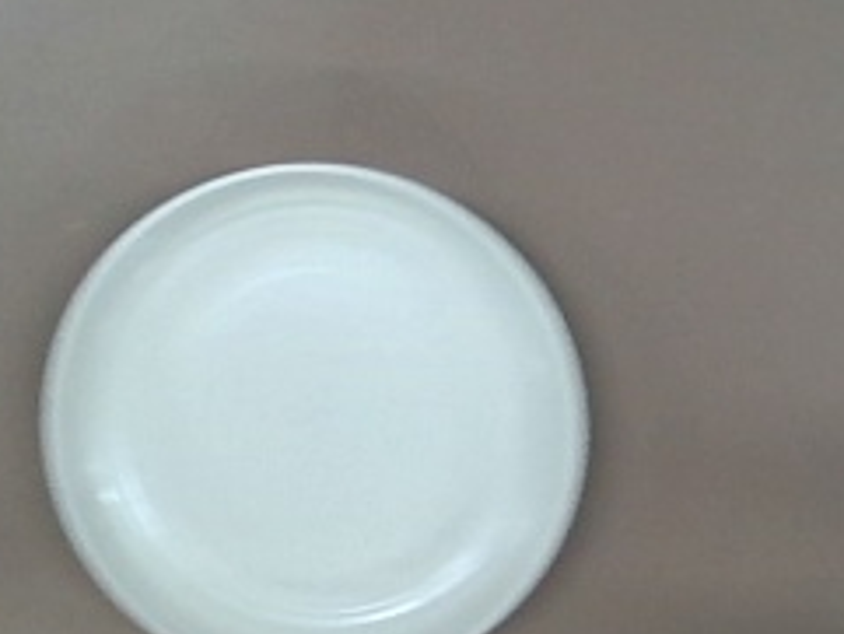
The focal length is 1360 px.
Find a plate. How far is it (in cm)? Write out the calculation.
Pixel: (316, 429)
Edges: (43, 425), (586, 425)
Size in pixels = 586 - 43 = 543 px
Actual size: about 20.1 cm
Distance from the camera = focal length * actual size / size in pixels = 1360 * 20.1 / 543 = 50.3 cm
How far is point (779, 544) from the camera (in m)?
0.527
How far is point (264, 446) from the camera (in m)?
0.523
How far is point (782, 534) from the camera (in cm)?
52.7
